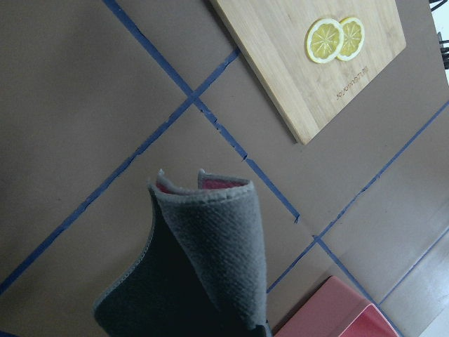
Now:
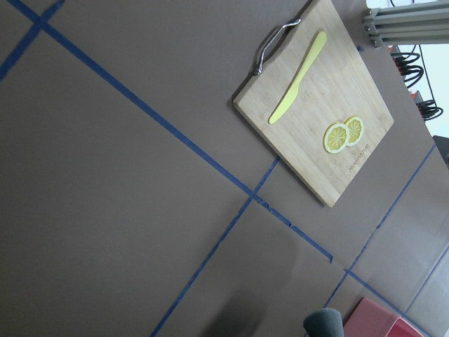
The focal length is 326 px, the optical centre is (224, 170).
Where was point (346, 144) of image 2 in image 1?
[337, 55]
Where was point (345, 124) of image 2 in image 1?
[340, 24]
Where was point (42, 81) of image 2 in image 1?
out of view
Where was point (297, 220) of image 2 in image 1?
[256, 153]
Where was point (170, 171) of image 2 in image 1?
[55, 17]
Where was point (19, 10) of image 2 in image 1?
out of view
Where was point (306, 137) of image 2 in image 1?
[280, 27]
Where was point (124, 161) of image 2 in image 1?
out of view
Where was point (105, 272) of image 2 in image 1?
out of view
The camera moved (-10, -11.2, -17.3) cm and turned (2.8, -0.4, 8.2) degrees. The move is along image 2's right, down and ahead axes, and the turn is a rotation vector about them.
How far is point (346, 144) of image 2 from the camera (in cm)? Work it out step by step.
Same point in image 1: (337, 55)
Lens distortion: small
Without the rotation = (337, 55) rotated by (-2.8, 0.4, -8.2) degrees = (321, 58)
Parallax in y = 58 - 144 = -86 px
Pixels from centre = 58 - 170 = -112 px
Depth = (focal length * move down - pixels from centre * move ahead) / parallax = (326 * (-11.2) - (-112) * (-17.3)) / (-86) = (-3651.2 - 1937.6) / (-86) = -5588.8 / (-86) = 65.0 cm
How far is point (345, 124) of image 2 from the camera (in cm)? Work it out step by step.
Same point in image 1: (340, 24)
Lens distortion: small
Without the rotation = (340, 24) rotated by (-2.8, 0.4, -8.2) degrees = (320, 28)
Parallax in y = 28 - 124 = -96 px
Pixels from centre = 28 - 170 = -142 px
Depth = (focal length * move down - pixels from centre * move ahead) / parallax = (326 * (-11.2) - (-142) * (-17.3)) / (-96) = (-3651.2 - 2456.6) / (-96) = -6107.8 / (-96) = 63.6 cm
